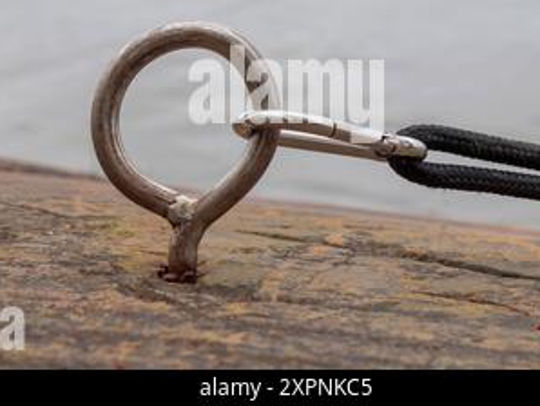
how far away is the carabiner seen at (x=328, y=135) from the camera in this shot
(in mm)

about 992 mm

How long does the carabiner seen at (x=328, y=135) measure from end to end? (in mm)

about 103 mm

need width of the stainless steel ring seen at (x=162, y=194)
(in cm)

about 9.5 cm

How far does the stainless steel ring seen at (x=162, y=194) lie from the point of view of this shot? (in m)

about 0.996 m

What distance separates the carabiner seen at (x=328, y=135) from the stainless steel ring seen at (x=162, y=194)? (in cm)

about 9.3 cm

